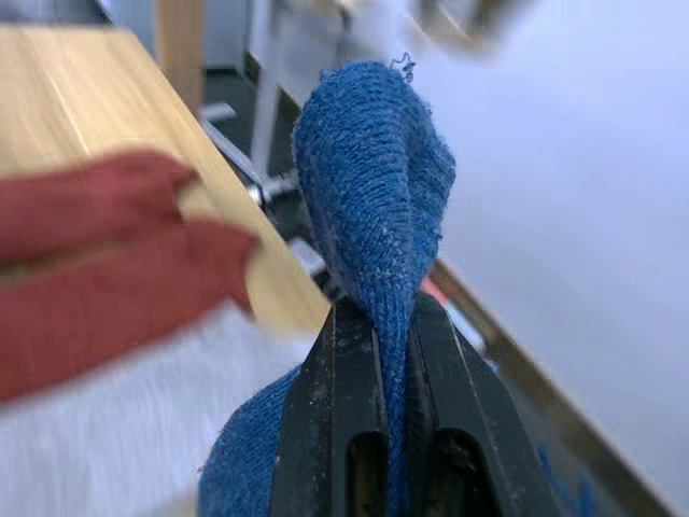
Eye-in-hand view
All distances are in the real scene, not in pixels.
I want to know how far the spot at pixel (342, 218) is from the spot at pixel (408, 240).
=> 0.5 inches
Of the spot at pixel (115, 419) and the spot at pixel (111, 114), which one is farther from the camera?
=> The spot at pixel (111, 114)
what depth is the spot at pixel (342, 218) at
=> 3.2 inches
